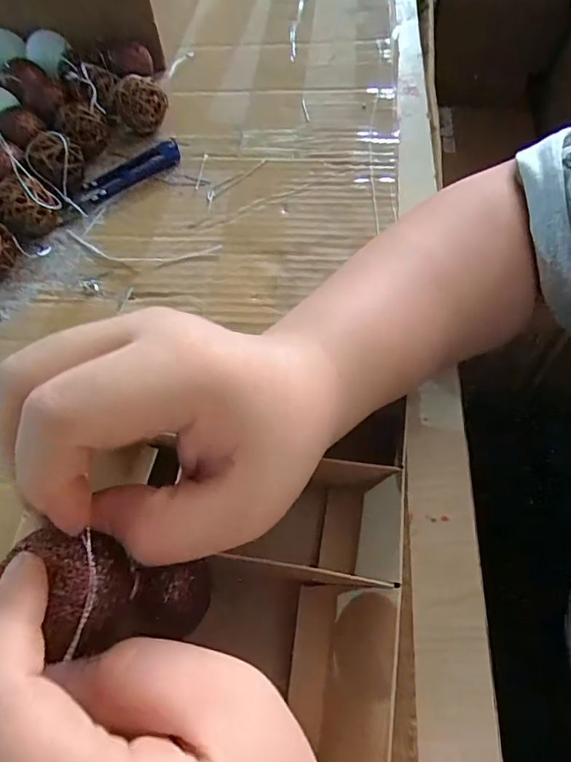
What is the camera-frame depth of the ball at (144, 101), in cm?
38.8
